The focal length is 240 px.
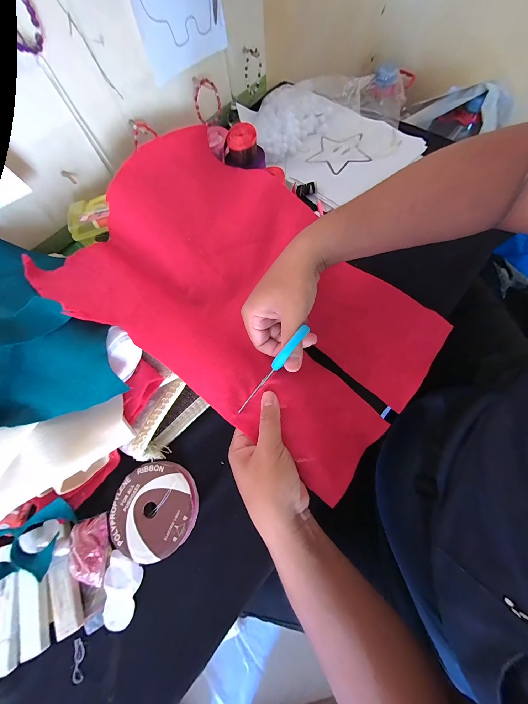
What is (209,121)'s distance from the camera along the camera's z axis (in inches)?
17.65

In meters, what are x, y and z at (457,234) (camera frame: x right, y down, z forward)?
(0.213, -0.129, 0.268)

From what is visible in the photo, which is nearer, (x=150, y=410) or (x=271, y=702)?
(x=150, y=410)

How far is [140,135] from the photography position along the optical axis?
1.249 feet

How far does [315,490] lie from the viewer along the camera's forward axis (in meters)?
0.25

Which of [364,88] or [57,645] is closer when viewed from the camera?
[57,645]

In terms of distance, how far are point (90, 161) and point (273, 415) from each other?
0.47 m

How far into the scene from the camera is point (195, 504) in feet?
0.92

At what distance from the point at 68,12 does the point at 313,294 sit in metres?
0.43

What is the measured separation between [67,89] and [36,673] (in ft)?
2.18

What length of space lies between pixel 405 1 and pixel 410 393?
1.01 metres

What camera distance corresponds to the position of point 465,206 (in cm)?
23.4

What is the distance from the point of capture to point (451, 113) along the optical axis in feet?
1.94

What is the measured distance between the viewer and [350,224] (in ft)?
0.76

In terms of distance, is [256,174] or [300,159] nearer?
[256,174]

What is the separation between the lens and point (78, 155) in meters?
0.36

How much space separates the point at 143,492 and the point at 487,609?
320 millimetres

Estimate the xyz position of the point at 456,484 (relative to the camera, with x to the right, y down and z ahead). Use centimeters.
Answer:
(19.9, 13.7, 25.2)

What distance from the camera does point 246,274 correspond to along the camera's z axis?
344 millimetres

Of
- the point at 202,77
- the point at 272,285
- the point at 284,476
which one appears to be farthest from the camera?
the point at 202,77

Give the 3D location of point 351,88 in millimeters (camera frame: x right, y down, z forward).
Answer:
(172, -516, 478)

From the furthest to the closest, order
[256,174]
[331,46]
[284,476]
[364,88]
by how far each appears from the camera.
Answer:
[331,46] > [364,88] > [256,174] > [284,476]

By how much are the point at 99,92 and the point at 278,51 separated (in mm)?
690
